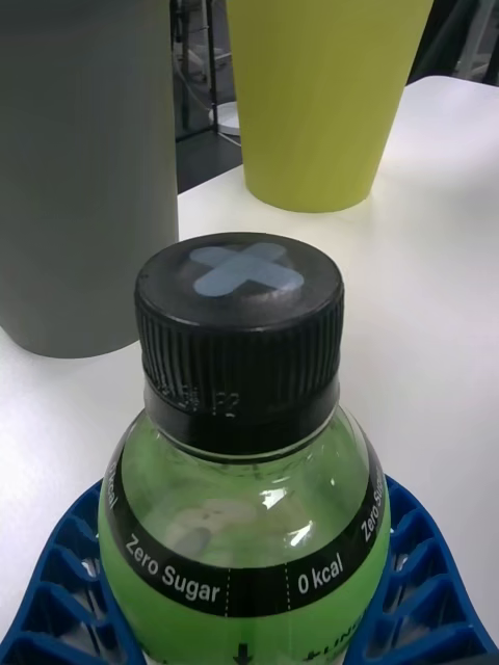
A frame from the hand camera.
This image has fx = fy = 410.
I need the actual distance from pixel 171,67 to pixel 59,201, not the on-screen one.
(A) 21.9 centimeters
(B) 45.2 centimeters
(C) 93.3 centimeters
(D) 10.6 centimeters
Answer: (D) 10.6 centimeters
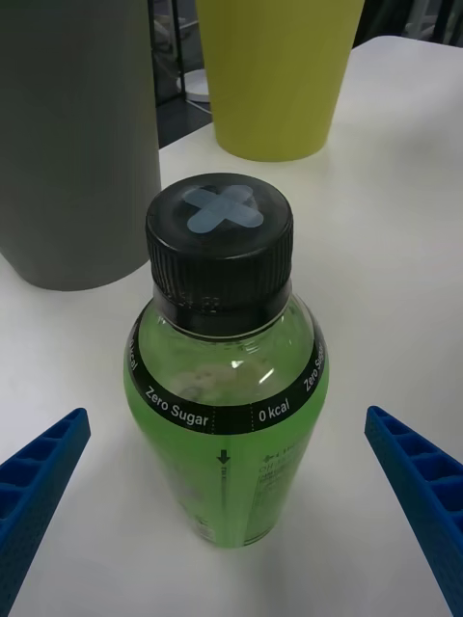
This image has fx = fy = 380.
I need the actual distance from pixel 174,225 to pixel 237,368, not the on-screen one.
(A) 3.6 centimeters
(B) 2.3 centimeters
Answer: (A) 3.6 centimeters
